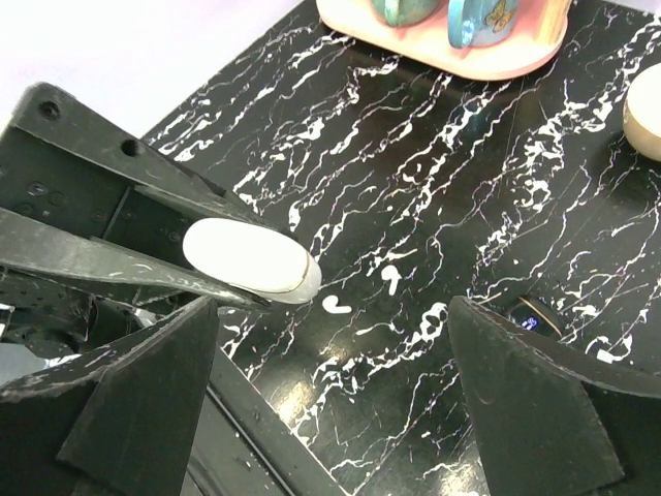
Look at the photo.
### In this picture, how far from the camera is the earbuds near (331, 304), in m? Tell me briefly.
About 0.458 m.

### In this picture, how far from the camera is the small black block near (532, 313), in m? Tell me briefly.
About 0.384 m.

### In this picture, how far from the camera is the spot at (501, 353), in m? Tell me briefly.
About 0.101 m.

### In this picture, how far from the camera is the spot at (318, 178), in m? Tell me briefly.
About 0.538 m.

